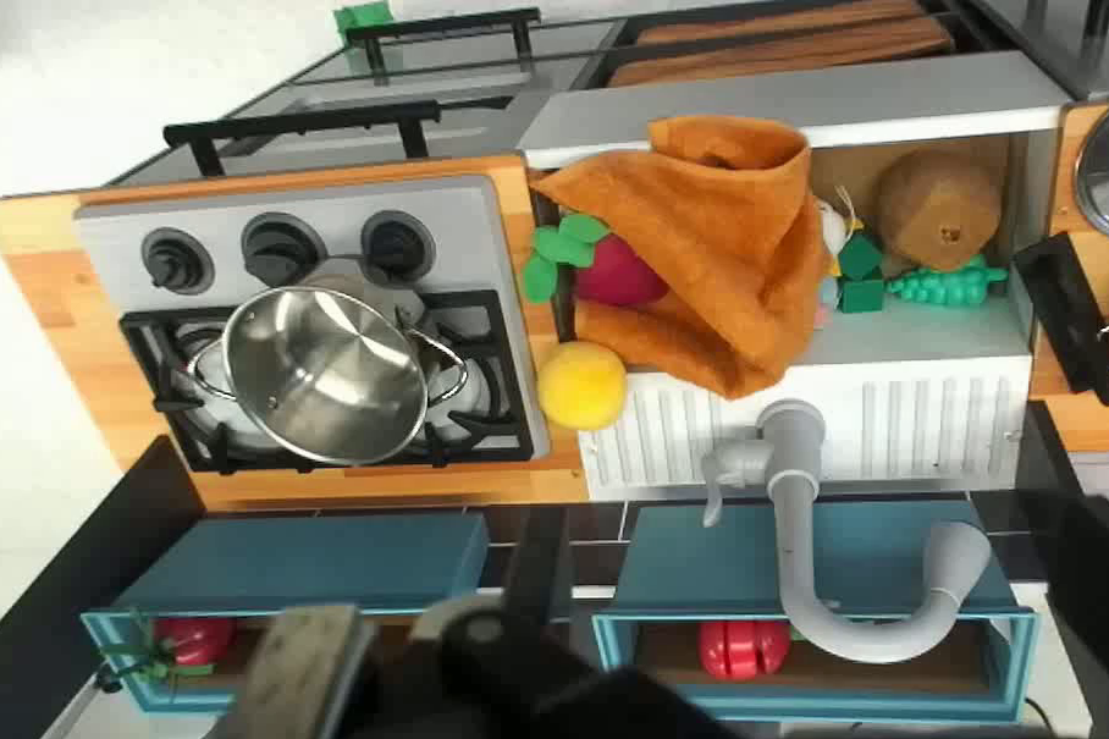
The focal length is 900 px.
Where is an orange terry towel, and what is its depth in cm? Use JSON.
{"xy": [701, 199], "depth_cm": 55.2}
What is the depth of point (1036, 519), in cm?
59.1
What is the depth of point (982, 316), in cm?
63.0
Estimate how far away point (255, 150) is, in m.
0.630
